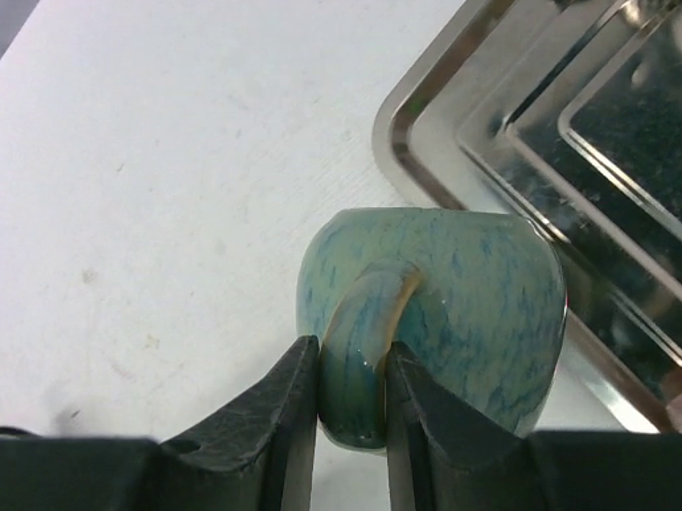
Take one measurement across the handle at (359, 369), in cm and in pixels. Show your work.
Real span ~ 5.7 cm
Opposite edges: (342, 445), (384, 260)
Span in the image = sqrt((384 - 342)**2 + (445 - 260)**2) = 190 px
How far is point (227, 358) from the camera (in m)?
0.39
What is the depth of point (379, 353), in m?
0.13
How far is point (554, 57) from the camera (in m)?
0.28
